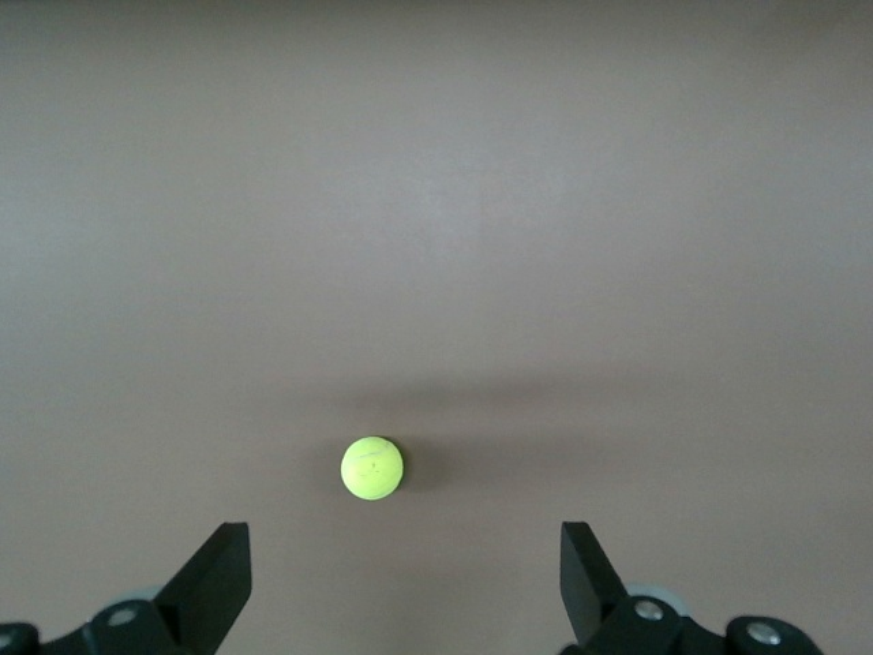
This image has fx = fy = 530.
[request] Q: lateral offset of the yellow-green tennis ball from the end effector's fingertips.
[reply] Left by 2.3 inches.
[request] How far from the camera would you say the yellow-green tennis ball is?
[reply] 20.7 inches.
